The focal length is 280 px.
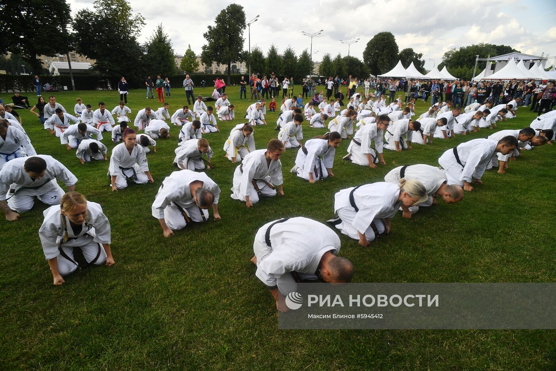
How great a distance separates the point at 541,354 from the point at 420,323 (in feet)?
3.55

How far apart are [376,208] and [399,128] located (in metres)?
6.46

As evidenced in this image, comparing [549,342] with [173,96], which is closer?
[549,342]

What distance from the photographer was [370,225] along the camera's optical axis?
4336 millimetres

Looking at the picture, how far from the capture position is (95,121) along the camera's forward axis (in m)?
11.9

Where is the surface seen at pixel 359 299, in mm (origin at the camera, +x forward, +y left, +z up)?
(3387, -999, -1395)

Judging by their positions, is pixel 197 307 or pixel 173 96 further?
pixel 173 96

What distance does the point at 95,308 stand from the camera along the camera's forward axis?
3184 mm

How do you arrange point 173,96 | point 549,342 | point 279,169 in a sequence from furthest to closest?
1. point 173,96
2. point 279,169
3. point 549,342

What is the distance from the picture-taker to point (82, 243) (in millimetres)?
3701

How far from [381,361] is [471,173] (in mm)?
5004

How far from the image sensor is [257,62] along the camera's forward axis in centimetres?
4931

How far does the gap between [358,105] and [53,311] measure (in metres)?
19.0

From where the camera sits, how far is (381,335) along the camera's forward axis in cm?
295

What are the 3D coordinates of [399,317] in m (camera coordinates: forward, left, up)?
(3.14, -1.38, -1.50)

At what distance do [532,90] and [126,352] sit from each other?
1160 inches

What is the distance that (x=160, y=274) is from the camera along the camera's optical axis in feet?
12.3

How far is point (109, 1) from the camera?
37062 mm

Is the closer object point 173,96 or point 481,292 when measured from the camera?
point 481,292

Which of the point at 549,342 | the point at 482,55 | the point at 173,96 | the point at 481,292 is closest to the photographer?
the point at 549,342

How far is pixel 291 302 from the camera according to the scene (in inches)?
123

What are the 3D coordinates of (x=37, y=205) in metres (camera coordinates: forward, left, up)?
(5.45, 4.74, -0.39)

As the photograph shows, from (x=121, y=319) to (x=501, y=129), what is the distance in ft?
54.3
